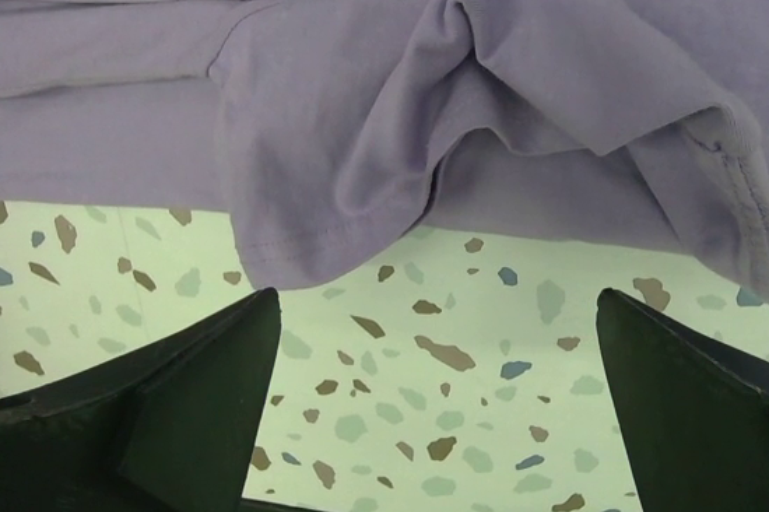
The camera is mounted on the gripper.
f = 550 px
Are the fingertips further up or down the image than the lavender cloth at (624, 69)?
down
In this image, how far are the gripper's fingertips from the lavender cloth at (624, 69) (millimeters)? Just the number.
80
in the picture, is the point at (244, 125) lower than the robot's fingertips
no
